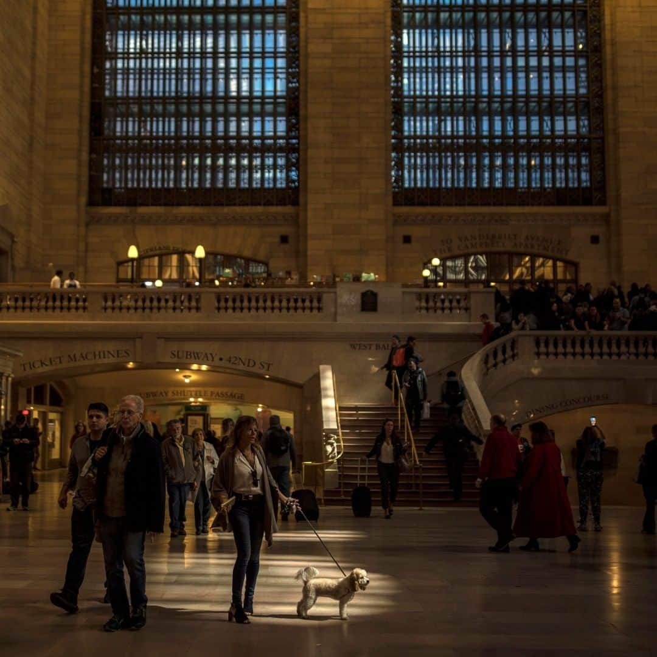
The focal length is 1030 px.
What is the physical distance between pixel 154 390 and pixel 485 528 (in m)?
17.4

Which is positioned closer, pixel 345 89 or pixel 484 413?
pixel 484 413

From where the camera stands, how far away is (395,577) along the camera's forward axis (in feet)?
29.8

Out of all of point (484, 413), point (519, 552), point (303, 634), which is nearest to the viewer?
point (303, 634)

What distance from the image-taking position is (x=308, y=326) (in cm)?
2338

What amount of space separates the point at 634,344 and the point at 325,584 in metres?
16.1

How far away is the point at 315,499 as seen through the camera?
1405 centimetres

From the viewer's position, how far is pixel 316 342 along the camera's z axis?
77.2ft

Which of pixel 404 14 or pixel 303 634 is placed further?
pixel 404 14

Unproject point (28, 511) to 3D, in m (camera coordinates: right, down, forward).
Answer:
(-4.62, 2.83, 15.88)

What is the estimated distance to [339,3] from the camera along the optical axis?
3091 cm

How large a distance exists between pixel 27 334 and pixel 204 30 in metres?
13.0

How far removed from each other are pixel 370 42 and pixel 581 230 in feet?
27.7

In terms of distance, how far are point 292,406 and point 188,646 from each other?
2300 centimetres

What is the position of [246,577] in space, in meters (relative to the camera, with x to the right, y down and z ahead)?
(-0.57, 1.74, 7.21)

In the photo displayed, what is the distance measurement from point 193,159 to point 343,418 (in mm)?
13138

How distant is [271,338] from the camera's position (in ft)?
77.2

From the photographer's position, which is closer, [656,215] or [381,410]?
[381,410]

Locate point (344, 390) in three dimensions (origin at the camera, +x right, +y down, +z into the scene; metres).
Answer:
(0.35, 1.39, 23.17)

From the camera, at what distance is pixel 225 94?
31.7 meters

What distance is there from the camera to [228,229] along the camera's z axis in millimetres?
30891

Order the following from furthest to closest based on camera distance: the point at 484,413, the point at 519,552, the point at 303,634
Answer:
the point at 484,413
the point at 519,552
the point at 303,634

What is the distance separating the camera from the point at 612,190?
101 ft
